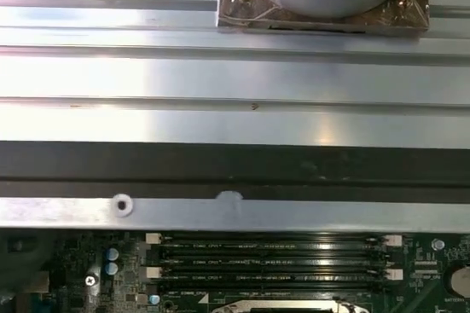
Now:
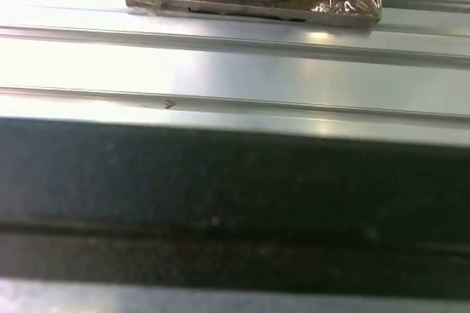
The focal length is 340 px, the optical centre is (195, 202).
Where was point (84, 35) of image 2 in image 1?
[182, 51]
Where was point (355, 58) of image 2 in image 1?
[407, 62]
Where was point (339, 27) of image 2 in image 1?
[393, 37]
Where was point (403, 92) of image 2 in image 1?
[448, 89]
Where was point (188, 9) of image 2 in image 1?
[269, 27]
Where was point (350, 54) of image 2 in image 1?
[403, 59]
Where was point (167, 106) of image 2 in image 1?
[253, 108]
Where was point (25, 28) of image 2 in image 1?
[133, 47]
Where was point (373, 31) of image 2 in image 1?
[421, 39]
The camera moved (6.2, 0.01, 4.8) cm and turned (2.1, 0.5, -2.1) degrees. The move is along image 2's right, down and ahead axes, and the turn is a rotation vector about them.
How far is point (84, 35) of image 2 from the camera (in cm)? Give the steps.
In image 1: (182, 51)
Lens distortion: small
Without the rotation = (182, 51) rotated by (-2.1, -0.5, 2.1) degrees = (184, 65)
Parallax in x = 184 − 84 = 100 px
Pixels from centre = 184 − 195 = -11 px
Depth = (focal length × move right − pixels from centre × move ahead) / parallax = (340 × 6.2 − (-11) × 4.8) / 100 = (2108 − (-52.8)) / 100 = 2160.8 / 100 = 21.6 cm
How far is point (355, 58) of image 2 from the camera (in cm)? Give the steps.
In image 1: (407, 62)
Lens distortion: small
Without the rotation = (407, 62) rotated by (-2.1, -0.5, 2.1) degrees = (405, 85)
Parallax in x = 405 − 355 = 50 px
Pixels from centre = 405 − 195 = 210 px
Depth = (focal length × move right − pixels from centre × move ahead) / parallax = (340 × 6.2 − 210 × 4.8) / 50 = (2108 − 1008) / 50 = 1100 / 50 = 22.0 cm
